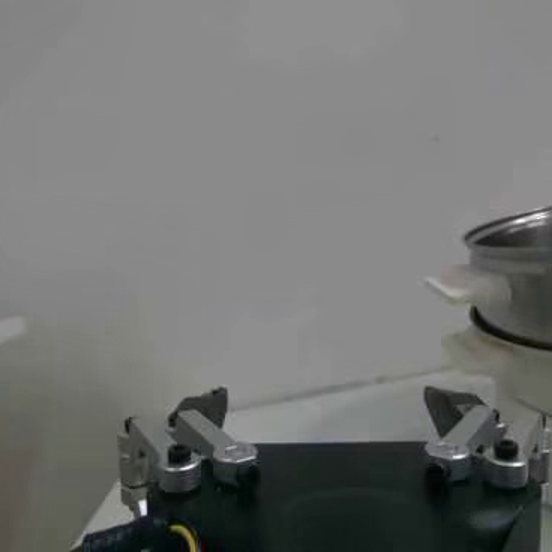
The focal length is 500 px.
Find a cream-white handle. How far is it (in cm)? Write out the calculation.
Location: (468, 287)
Endpoints: (428, 285), (507, 285)
Size in the image = 507 - 428 = 79 px
Real size ≈ 6.4 cm
Depth = focal length * real size / size in the image = 500 * 6.4 / 79 = 40.5 cm
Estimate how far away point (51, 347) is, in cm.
74.0
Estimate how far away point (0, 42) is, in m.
0.660
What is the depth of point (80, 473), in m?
0.779
